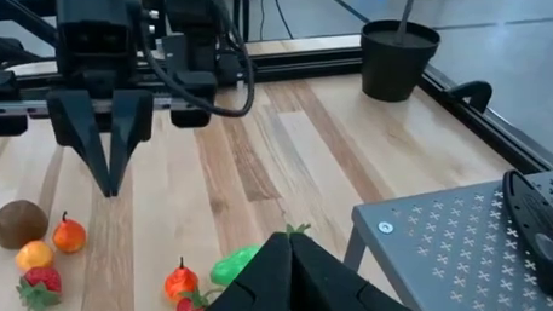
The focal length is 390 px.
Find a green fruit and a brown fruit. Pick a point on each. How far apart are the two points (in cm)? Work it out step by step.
Green fruit: pixel (225, 270), depth ~ 37.1 cm
Brown fruit: pixel (22, 218), depth ~ 39.4 cm
Difference in the image plane ~ 21.2 cm
Depth difference = 39.4 - 37.1 = 2.3 cm
Straight-line distance = sqrt(difference in the image plane**2 + depth difference**2) = sqrt(21.2**2 + 2.3**2) = 21.3 cm
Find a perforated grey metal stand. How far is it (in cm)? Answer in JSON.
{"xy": [438, 236], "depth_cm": 24.1}
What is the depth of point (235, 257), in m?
0.375
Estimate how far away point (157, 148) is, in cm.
53.7
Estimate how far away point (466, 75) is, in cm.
267.1
